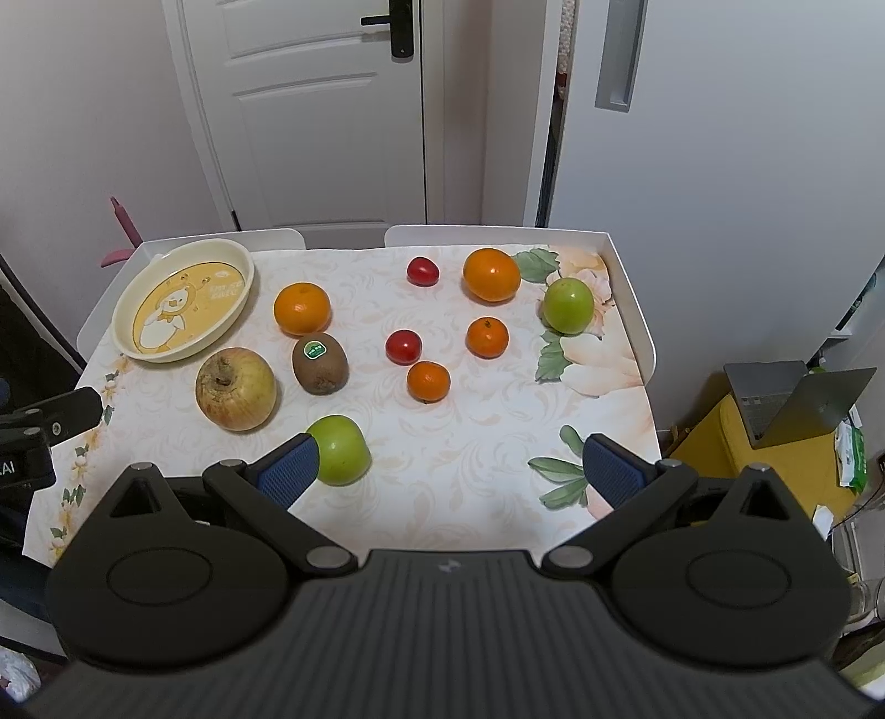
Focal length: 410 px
true width of the cherry tomato at pixel (404, 345)	0.03 m.
distance from camera to the cherry tomato at pixel (404, 345)	0.37 m.
line length the cherry tomato at pixel (404, 345) to the green apple at pixel (345, 458)	0.12 m.
